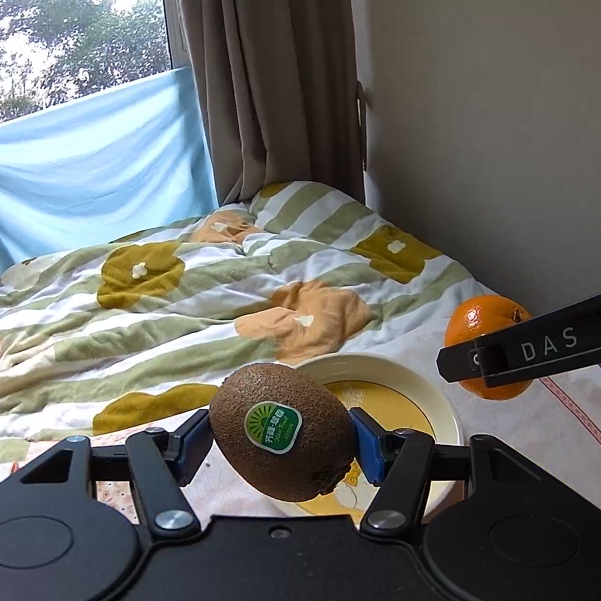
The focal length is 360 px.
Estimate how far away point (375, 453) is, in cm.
10.4
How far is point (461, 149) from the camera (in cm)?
87.6
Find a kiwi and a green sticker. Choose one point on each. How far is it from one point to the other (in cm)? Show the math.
Kiwi: pixel (303, 467), depth: about 11.9 cm
Green sticker: pixel (271, 425), depth: about 12.2 cm
Difference in the image plane: about 1.8 cm
Depth difference = 12.2 - 11.9 = 0.3 cm
Straight-line distance = sqrt(difference in the image plane^2 + depth difference^2) = sqrt(1.8^2 + 0.3^2) = 1.8 cm
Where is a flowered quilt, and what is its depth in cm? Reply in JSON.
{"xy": [129, 332], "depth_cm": 76.1}
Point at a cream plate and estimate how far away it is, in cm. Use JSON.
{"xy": [394, 395], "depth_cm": 36.2}
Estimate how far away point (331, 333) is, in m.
0.72
